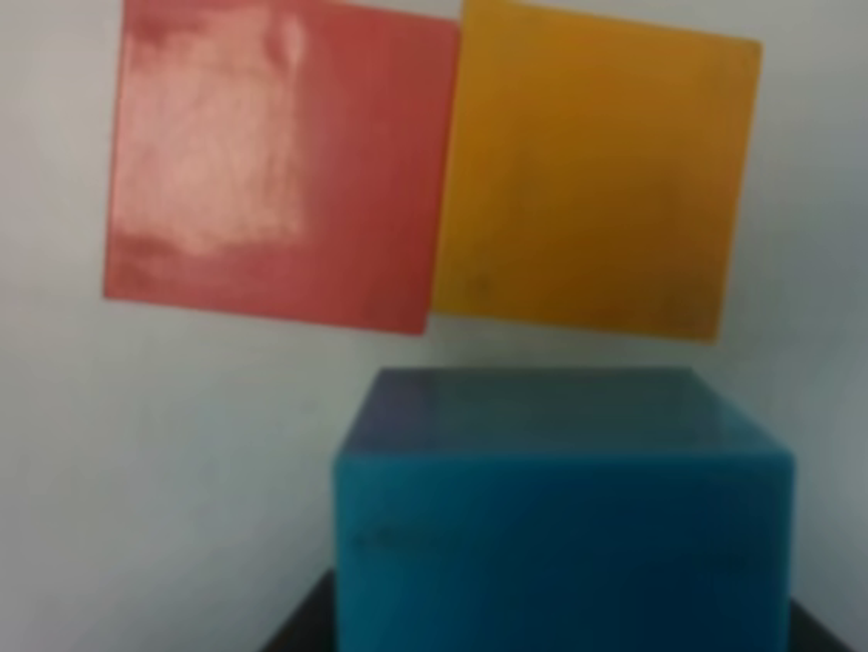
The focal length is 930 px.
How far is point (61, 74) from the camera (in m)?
0.151
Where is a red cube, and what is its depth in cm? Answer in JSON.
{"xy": [280, 164], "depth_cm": 12.0}
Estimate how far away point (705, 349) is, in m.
0.171
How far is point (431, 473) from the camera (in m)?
0.085
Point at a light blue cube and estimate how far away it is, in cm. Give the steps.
Location: (564, 555)
Edges: (335, 554), (790, 554)
Apparent size = 790 − 335 = 455 px
Physical size ≈ 4.3 cm
Depth = focal length × physical size ÷ apparent size = 930 × 4.3 ÷ 455 = 8.8 cm
